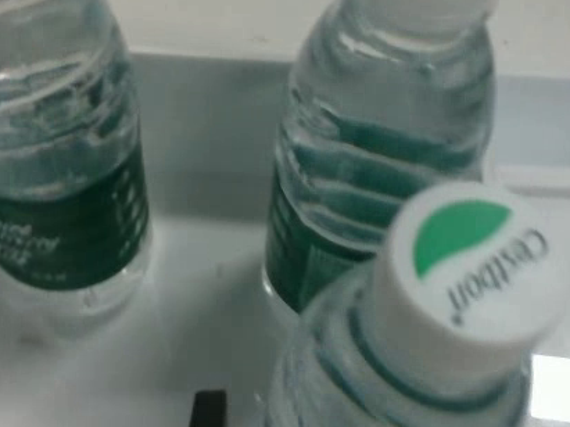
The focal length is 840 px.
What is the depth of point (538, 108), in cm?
31.4
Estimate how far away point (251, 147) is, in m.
0.338
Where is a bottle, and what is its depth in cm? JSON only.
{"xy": [397, 405], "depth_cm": 16.1}
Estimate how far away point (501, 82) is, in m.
0.303
